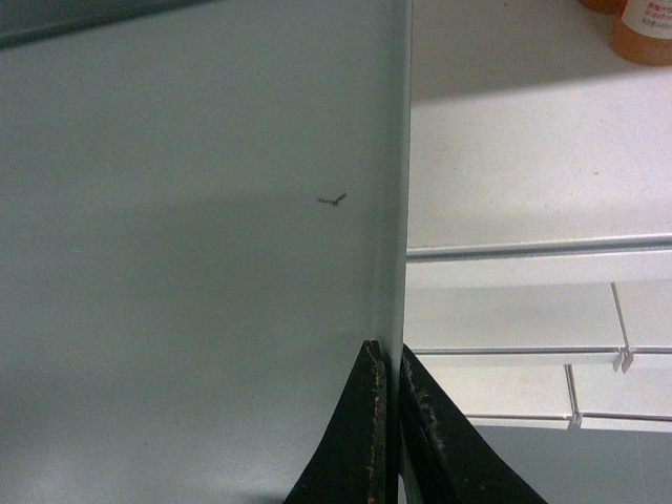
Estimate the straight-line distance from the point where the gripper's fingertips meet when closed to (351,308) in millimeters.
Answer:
18

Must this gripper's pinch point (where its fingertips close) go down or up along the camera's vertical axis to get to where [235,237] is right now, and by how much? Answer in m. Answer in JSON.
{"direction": "up", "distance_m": 0.030}

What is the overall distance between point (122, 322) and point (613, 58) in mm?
370

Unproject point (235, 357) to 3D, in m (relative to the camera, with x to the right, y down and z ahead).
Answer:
(-0.031, 0.028, 0.119)

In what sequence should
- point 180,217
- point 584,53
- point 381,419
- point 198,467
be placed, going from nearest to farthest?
point 381,419 → point 198,467 → point 180,217 → point 584,53

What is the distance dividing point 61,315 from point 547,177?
280mm

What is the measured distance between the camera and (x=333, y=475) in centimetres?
6.2

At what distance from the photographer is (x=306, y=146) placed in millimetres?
143

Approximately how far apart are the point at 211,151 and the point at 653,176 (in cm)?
26.7

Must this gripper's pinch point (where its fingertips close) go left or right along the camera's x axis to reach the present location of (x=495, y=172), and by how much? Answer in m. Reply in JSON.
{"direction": "right", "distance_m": 0.096}

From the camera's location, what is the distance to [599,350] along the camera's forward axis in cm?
50.7

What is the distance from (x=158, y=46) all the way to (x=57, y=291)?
4.32 inches

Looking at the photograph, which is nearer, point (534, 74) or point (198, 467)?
point (198, 467)

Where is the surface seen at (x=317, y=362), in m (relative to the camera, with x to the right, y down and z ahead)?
(-0.007, 0.027, 0.111)

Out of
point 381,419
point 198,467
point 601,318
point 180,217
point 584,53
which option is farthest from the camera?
point 601,318

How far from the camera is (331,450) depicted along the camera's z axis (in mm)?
66

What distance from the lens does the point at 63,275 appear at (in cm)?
14.6

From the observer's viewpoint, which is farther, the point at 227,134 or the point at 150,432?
the point at 227,134

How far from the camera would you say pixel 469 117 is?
321 mm

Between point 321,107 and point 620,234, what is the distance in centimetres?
20.7

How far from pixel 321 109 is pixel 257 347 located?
0.273 ft

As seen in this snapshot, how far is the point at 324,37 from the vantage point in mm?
156

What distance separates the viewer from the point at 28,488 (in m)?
0.118

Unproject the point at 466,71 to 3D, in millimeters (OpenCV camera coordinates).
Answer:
(100, -155, 345)

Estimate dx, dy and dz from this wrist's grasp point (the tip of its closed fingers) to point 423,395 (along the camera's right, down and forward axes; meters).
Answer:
(0.006, 0.002, -0.023)

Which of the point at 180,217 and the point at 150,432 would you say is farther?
the point at 180,217

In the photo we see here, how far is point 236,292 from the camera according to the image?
0.420 feet
